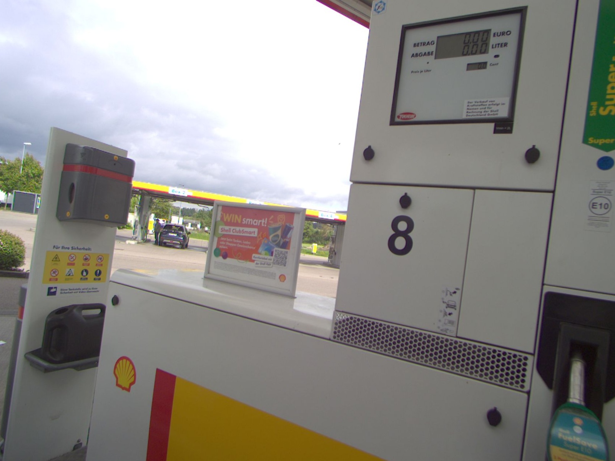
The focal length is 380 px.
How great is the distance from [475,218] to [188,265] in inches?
722

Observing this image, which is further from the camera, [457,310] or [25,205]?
[25,205]

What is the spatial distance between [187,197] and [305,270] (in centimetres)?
1028

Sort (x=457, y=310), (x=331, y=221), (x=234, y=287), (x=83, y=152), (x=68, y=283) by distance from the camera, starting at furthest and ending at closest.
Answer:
1. (x=331, y=221)
2. (x=457, y=310)
3. (x=234, y=287)
4. (x=68, y=283)
5. (x=83, y=152)

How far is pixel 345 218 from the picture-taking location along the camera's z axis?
26.2 meters

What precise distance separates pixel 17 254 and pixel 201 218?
8984mm

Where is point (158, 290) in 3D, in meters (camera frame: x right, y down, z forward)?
(-3.41, 1.33, 8.61)

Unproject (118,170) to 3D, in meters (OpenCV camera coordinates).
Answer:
(-1.01, -0.31, 2.03)

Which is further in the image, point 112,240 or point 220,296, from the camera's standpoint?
point 220,296

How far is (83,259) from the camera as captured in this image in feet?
44.3

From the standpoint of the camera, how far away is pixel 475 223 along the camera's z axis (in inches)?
977

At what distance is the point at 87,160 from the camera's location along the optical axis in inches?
72.1

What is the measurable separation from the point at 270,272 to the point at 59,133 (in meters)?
16.2

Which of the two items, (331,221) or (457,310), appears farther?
(331,221)

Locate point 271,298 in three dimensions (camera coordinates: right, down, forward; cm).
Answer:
(-104, 194, 1108)

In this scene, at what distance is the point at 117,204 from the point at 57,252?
49.2 feet

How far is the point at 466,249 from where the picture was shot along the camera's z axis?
2754cm

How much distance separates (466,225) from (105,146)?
24826 millimetres

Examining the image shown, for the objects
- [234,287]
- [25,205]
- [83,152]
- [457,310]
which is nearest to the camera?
[83,152]

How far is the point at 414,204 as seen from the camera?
31.8 meters

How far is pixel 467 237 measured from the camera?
24.5 metres

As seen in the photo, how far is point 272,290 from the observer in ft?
42.0

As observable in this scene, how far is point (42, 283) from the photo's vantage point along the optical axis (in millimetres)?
7605
